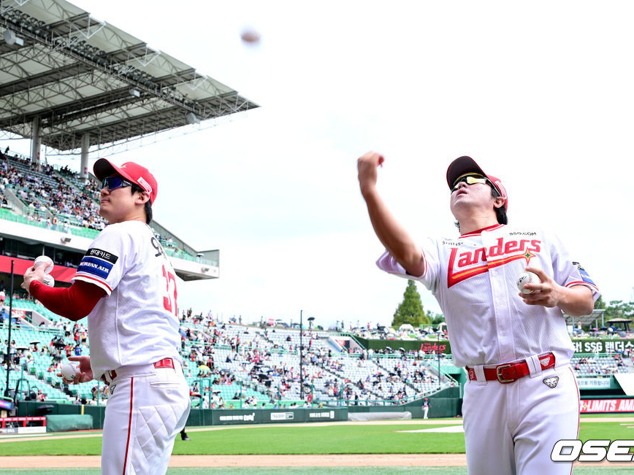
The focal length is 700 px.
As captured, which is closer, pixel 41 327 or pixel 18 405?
pixel 18 405

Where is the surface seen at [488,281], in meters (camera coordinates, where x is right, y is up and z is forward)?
(0.84, -0.21, 3.41)

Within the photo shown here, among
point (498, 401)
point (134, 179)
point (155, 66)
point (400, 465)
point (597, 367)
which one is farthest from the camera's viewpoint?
point (597, 367)

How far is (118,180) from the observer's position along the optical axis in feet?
13.6

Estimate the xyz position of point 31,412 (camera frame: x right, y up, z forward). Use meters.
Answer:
(-10.88, -6.67, 26.33)

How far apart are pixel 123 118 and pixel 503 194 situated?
49.7 m

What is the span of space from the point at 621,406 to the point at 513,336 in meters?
41.4

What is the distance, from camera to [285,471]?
1134cm

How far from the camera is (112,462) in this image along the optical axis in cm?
342

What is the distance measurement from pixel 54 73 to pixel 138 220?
4304cm

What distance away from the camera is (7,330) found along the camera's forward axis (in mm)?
33781

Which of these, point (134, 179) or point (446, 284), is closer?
point (446, 284)

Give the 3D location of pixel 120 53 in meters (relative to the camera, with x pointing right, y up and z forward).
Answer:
(-11.54, 10.79, 40.65)

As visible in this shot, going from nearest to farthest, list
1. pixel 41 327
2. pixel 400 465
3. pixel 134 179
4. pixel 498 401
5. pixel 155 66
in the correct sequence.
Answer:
pixel 498 401 < pixel 134 179 < pixel 400 465 < pixel 41 327 < pixel 155 66

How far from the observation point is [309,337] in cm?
5631

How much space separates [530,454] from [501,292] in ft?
2.45

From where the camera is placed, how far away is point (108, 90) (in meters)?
45.3

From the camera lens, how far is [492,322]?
132 inches

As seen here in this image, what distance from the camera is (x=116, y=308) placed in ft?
12.1

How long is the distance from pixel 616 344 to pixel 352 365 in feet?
71.3

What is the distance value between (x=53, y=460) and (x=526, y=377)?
12.9 meters

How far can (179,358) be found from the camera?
12.8ft
